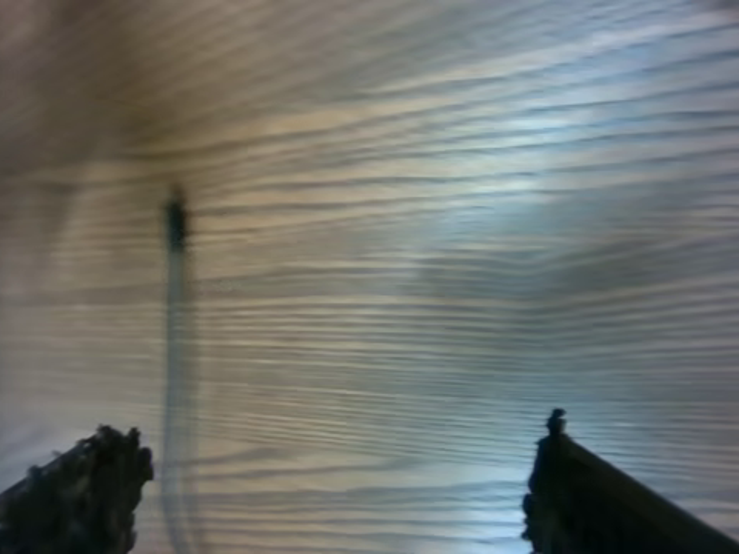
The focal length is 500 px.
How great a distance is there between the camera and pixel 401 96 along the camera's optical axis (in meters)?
0.20

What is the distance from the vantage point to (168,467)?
0.29m

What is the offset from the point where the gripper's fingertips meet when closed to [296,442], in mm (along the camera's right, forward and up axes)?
(-32, 156, -49)

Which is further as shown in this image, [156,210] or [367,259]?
[156,210]

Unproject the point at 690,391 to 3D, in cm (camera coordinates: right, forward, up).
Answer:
(11.4, 18.4, -4.1)

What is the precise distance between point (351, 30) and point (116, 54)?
0.13 meters

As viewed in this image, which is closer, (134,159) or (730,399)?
(730,399)

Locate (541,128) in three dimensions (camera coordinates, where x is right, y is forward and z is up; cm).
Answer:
(6.3, 18.6, 5.4)

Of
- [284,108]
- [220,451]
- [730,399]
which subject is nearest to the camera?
[730,399]

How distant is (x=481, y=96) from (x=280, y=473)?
203mm

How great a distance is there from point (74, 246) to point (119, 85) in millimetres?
98

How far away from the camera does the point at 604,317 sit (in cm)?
19.0

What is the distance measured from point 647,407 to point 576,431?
27 mm

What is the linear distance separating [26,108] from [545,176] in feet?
0.94

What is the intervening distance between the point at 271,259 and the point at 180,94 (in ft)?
0.30

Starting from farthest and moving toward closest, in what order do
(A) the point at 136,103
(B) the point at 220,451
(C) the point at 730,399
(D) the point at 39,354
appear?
(D) the point at 39,354 > (B) the point at 220,451 > (A) the point at 136,103 > (C) the point at 730,399

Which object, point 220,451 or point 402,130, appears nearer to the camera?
point 402,130

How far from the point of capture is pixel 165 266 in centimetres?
26.1

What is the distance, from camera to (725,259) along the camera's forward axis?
0.17 metres

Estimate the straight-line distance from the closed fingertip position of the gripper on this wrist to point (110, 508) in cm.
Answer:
4.0

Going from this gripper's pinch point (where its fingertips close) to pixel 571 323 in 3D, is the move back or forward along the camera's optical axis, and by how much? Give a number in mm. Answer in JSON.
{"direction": "forward", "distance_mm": 99}

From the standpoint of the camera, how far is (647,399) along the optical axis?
0.621ft

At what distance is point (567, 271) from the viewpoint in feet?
0.63

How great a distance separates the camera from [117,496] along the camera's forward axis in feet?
0.27

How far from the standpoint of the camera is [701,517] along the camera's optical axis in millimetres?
190

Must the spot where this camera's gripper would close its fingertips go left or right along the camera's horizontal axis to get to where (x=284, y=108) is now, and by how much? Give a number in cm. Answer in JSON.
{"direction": "left", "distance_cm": 3.3}

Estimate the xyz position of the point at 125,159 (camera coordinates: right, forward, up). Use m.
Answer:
(-0.130, 0.258, 0.063)
